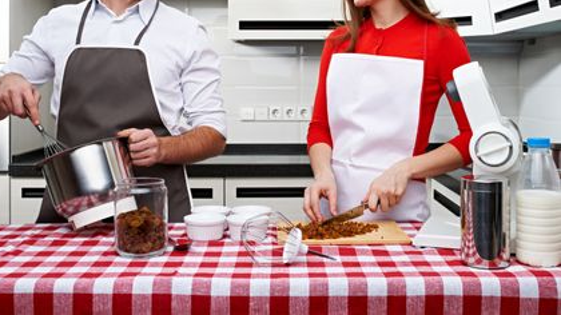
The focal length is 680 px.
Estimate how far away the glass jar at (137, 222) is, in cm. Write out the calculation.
Edge pixels: (140, 177), (140, 257)
Physical size ≈ 14.4 cm
Size in pixels = 257 - 177 = 80 px
Distance from the camera = focal length * physical size / size in pixels = 680 * 14.4 / 80 = 122.4 cm
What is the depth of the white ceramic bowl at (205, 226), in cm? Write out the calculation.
Edge pixels: (184, 223), (226, 223)
Physical size ≈ 8.1 cm
Size in pixels = 226 - 184 = 42 px
Distance from the camera = focal length * physical size / size in pixels = 680 * 8.1 / 42 = 131.1 cm
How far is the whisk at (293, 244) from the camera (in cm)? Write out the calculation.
Edge pixels: (252, 260), (335, 257)
Physical size ≈ 15.6 cm
Size in pixels = sqrt((335 - 252)^2 + (260 - 257)^2) = 83 px
Distance from the camera = focal length * physical size / size in pixels = 680 * 15.6 / 83 = 127.8 cm
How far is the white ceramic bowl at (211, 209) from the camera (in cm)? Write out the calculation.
Edge pixels: (193, 207), (230, 211)
Physical size ≈ 8.0 cm
Size in pixels = sqrt((230 - 193)^2 + (211 - 207)^2) = 37 px
Distance from the camera = focal length * physical size / size in pixels = 680 * 8.0 / 37 = 147.0 cm
